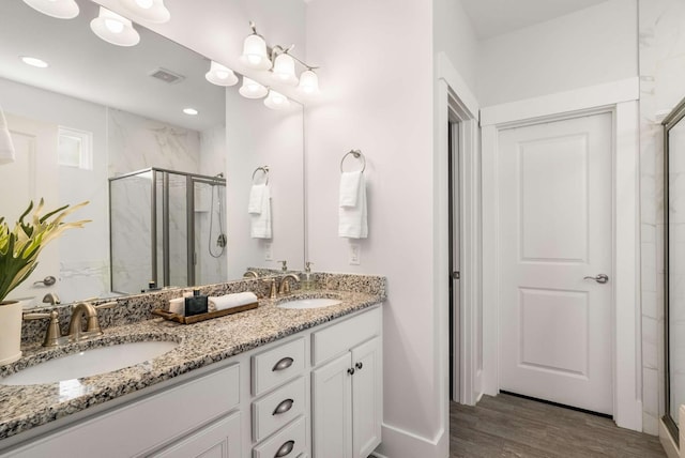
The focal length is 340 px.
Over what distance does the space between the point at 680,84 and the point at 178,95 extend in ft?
9.23

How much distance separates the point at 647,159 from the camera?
6.89 ft

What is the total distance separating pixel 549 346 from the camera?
248cm

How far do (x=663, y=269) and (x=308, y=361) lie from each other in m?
2.17

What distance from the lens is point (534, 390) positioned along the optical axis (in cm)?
252

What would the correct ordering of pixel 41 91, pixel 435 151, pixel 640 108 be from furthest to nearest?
pixel 640 108 > pixel 435 151 > pixel 41 91

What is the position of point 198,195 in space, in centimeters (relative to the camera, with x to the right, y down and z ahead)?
(-71, -17, 169)

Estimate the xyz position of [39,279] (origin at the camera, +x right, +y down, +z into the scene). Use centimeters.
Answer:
(-101, 17, 114)

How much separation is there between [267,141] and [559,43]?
7.06 ft

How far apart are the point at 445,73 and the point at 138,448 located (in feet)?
6.73

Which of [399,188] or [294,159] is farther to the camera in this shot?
[294,159]

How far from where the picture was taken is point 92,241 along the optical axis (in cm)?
126

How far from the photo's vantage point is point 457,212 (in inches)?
97.3

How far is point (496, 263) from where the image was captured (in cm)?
262

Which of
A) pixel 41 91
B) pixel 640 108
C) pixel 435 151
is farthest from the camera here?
pixel 640 108

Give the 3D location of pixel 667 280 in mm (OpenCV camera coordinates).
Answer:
(1893, 302, 1996)

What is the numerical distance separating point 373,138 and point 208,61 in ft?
3.09

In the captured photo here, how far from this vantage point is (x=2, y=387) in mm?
788

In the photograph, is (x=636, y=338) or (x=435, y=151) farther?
(x=636, y=338)

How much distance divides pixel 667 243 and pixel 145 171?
2.79 meters

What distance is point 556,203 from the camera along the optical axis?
96.5 inches

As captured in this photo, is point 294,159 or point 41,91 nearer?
point 41,91

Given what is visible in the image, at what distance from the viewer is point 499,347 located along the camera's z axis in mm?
2648
